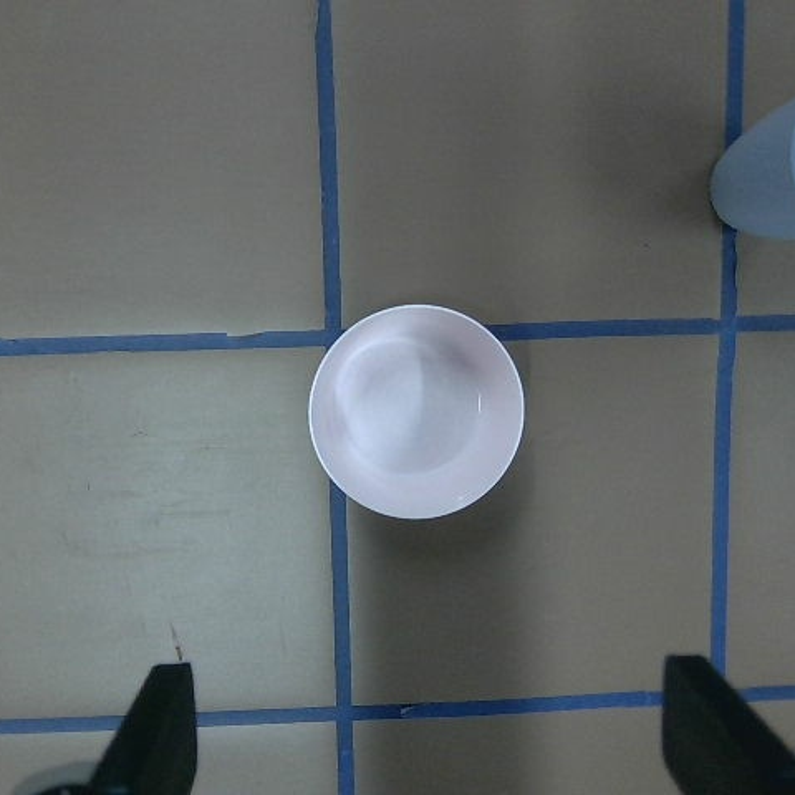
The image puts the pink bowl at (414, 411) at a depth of 0.466m.
